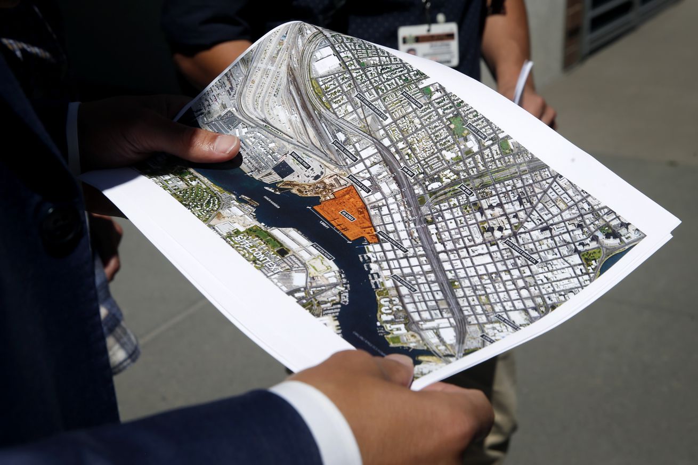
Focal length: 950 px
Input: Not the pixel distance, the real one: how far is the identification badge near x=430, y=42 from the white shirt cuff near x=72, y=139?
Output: About 46.2 cm.
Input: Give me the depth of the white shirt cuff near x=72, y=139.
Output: About 84.8 cm.
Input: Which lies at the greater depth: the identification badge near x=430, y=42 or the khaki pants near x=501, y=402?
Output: The khaki pants.
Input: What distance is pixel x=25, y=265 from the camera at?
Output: About 72.1 cm.
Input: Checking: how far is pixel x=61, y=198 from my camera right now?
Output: About 72.4 cm.
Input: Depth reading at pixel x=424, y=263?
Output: About 80.2 cm.
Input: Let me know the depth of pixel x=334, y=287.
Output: About 78.5 cm.
